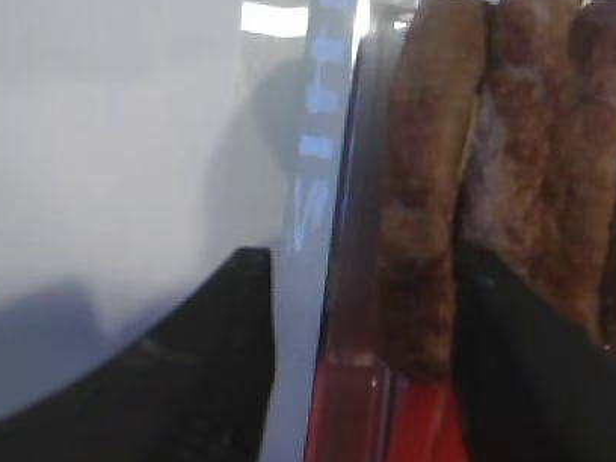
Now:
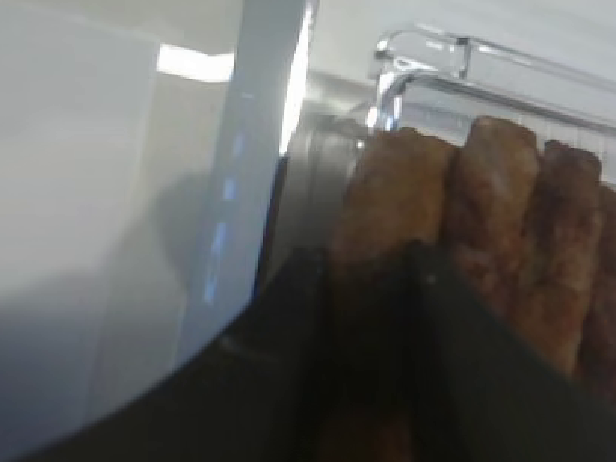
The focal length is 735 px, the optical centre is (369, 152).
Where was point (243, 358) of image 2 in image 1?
on the gripper
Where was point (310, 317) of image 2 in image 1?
on the gripper
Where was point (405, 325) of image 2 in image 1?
on the gripper
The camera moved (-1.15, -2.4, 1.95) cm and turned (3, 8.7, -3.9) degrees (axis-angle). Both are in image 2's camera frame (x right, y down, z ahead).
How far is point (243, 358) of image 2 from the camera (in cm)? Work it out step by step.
In image 1: it moves with the camera, so can't triangulate
Depth by eye ≈ 8.2 cm
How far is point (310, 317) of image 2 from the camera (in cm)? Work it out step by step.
In image 1: it moves with the camera, so can't triangulate
Depth by eye ≈ 9.3 cm
